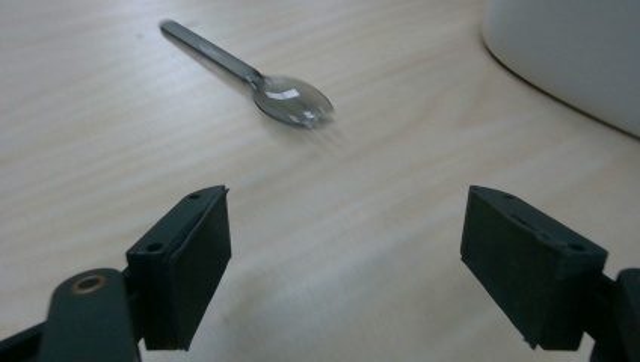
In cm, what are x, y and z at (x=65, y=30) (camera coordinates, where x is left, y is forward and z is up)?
(15.7, 20.1, 9.3)

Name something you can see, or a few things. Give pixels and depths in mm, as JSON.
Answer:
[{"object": "spoon", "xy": [292, 98], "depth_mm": 175}, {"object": "handle", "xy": [206, 52], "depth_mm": 193}]

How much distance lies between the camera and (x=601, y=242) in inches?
5.47

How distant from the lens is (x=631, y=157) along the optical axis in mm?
166

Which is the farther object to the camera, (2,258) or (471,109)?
(471,109)

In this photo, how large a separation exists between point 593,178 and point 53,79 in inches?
11.19

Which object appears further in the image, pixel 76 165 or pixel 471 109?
pixel 471 109

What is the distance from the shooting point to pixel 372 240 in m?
0.135

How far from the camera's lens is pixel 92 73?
18.2cm

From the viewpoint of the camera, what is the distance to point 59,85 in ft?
0.574

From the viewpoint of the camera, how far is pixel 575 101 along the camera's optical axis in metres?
0.178

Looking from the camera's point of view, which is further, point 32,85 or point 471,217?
point 32,85

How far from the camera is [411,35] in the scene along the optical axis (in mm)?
216

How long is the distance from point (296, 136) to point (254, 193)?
0.124 feet

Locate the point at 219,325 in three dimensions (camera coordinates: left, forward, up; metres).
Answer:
(0.035, 0.115, -0.051)

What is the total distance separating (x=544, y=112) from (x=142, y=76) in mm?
225

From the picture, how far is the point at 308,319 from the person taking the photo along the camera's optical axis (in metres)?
0.117

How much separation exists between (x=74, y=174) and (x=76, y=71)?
73 millimetres
